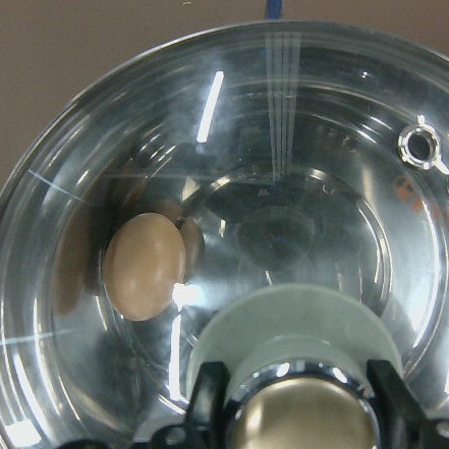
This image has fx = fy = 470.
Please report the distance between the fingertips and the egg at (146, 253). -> The fingertips are 11.4 centimetres from the egg at (146, 253).
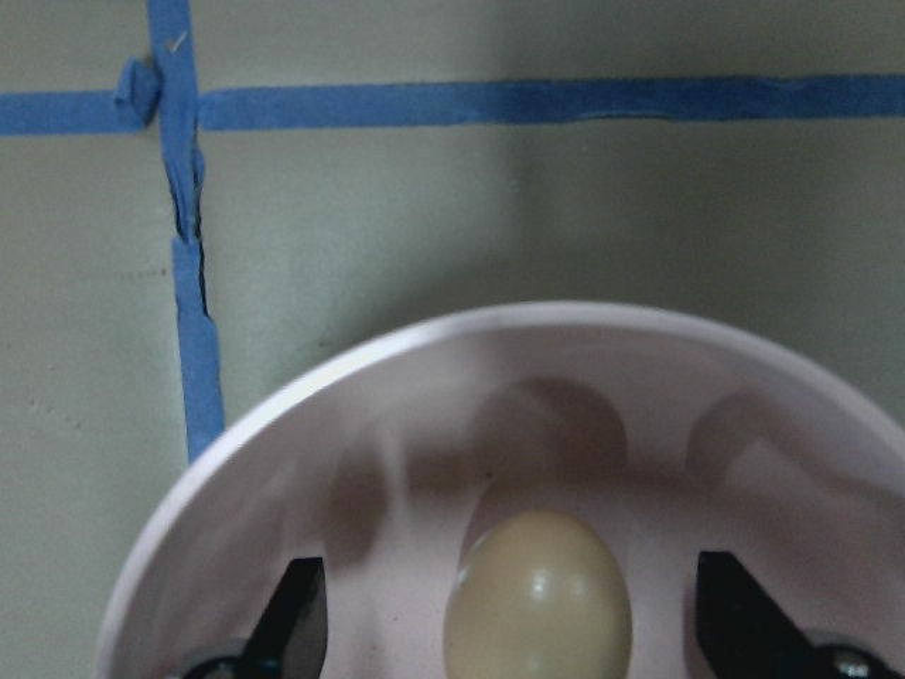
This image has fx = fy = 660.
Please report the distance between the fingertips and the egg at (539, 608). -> The fingertips are 2.2 centimetres from the egg at (539, 608).
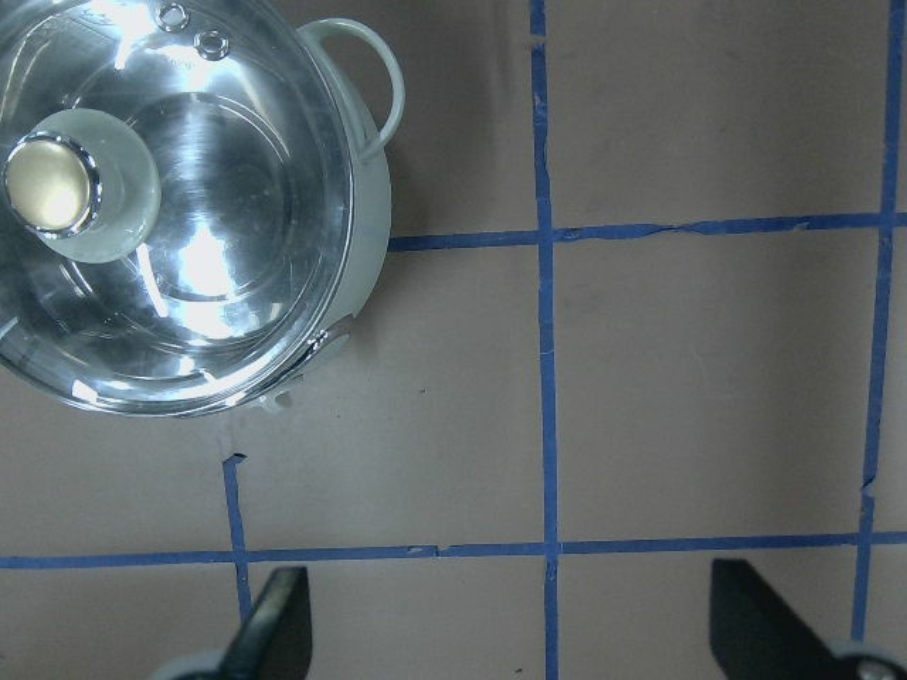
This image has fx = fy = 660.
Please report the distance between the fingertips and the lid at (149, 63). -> The fingertips are 34.5 centimetres from the lid at (149, 63).
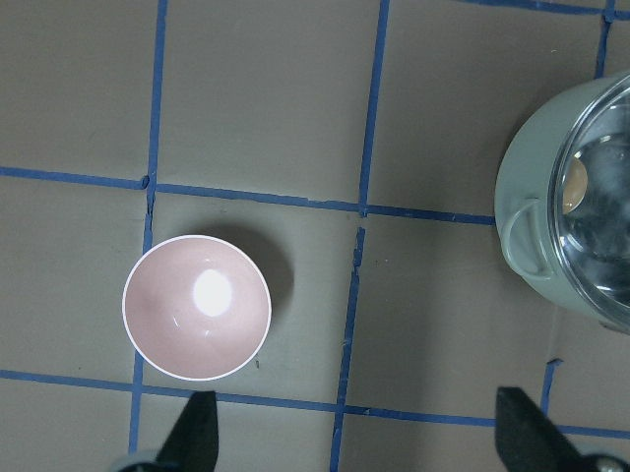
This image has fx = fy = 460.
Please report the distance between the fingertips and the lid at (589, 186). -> The fingertips are 42.4 centimetres from the lid at (589, 186).
